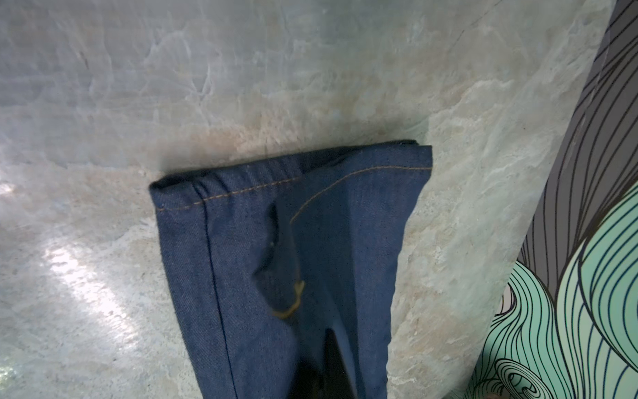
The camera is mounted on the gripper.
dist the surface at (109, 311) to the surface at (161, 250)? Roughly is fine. about 44mm
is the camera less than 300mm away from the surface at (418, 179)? yes
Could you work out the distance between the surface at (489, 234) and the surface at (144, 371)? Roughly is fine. about 350mm
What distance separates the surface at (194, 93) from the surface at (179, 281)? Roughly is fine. about 87mm
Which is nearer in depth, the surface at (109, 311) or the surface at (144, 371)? the surface at (109, 311)
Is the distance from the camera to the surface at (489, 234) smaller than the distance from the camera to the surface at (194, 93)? no
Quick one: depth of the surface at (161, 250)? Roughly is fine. about 113mm
